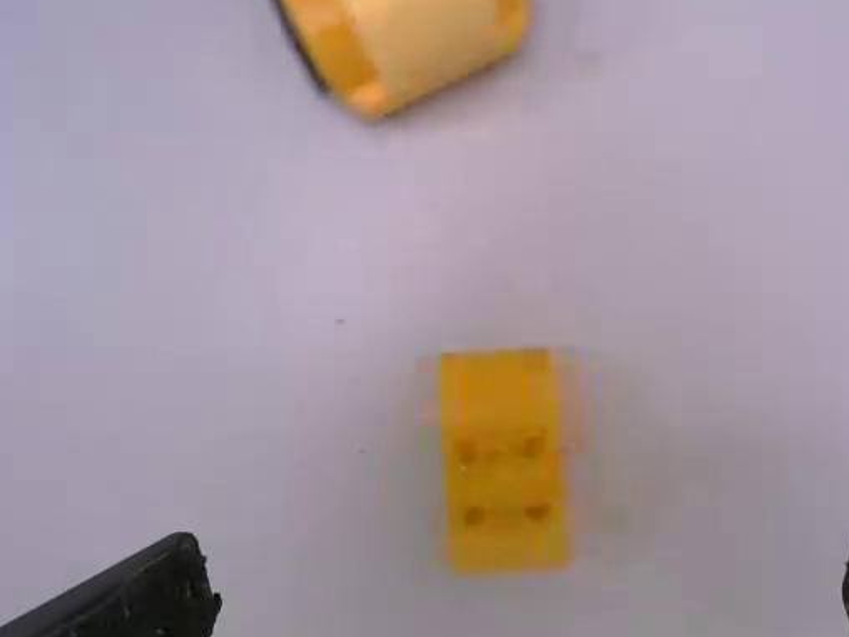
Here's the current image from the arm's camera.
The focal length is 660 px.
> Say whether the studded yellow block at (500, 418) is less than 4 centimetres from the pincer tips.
nope
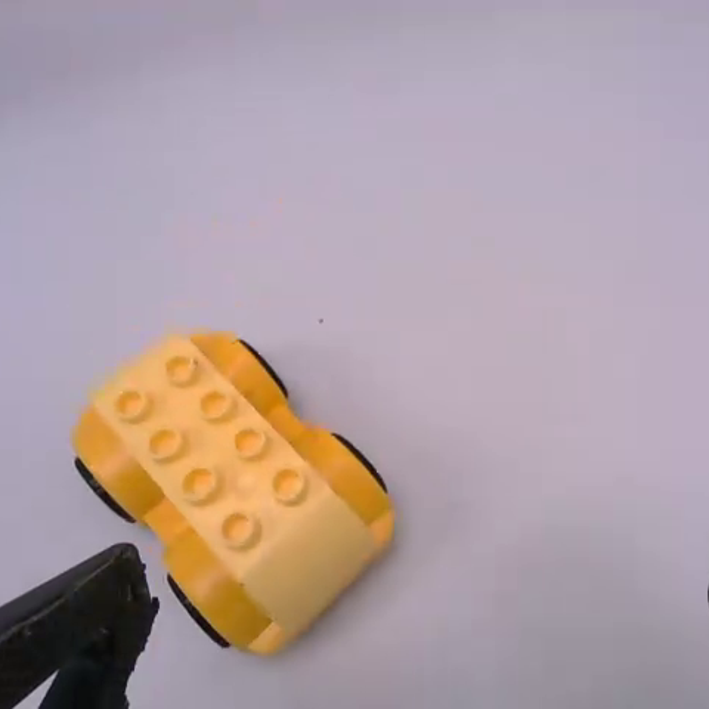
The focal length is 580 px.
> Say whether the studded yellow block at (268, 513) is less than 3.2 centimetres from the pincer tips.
nope
